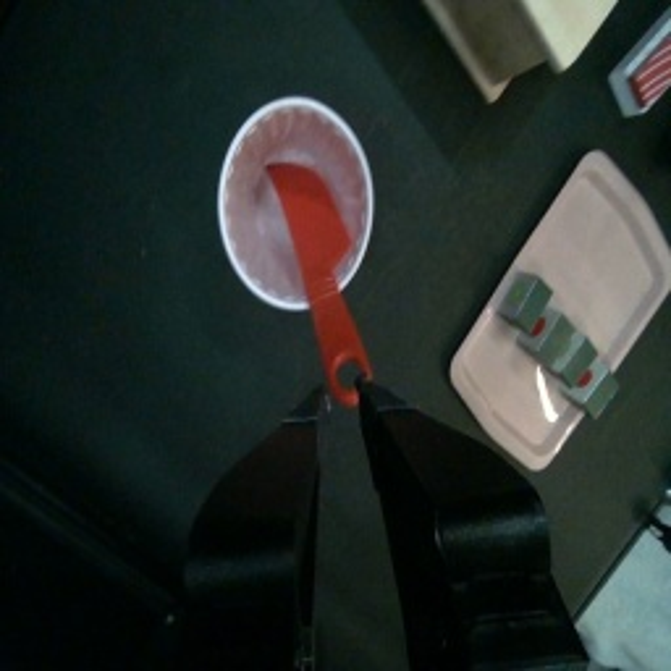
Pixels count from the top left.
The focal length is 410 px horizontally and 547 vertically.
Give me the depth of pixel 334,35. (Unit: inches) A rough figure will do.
11 inches

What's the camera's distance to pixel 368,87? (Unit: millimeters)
280 millimeters

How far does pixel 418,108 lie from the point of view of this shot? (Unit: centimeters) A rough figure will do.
29 centimeters

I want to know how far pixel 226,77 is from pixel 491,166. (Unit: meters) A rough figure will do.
0.19 meters

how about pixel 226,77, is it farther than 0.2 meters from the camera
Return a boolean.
true

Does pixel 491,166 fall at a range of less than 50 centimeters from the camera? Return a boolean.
true

